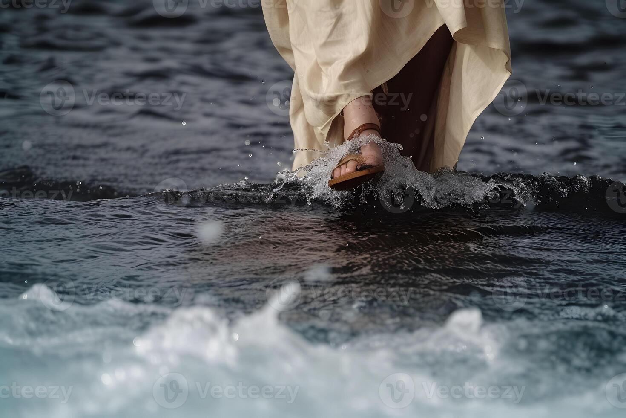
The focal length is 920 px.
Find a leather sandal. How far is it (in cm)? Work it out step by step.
Position in the image: (360, 166)
Endpoints: (346, 190), (375, 123)
Apparent size = √((375 - 346)² + (190 - 123)²) = 73 px
Real size ≈ 13.0 cm
Distance = focal length · real size / apparent size = 920 · 13.0 / 73 = 163.8 cm
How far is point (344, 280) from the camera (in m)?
1.431
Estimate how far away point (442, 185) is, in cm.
186.9
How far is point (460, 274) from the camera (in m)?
1.448
